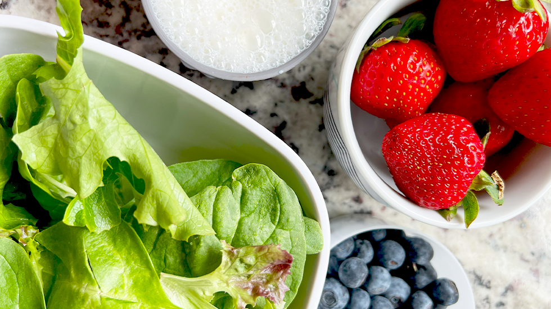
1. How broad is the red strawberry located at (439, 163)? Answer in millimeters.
47
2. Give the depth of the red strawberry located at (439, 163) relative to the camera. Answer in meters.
0.265
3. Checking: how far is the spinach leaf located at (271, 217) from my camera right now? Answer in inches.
9.5
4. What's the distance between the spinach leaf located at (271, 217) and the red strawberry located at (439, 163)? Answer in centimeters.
8.8
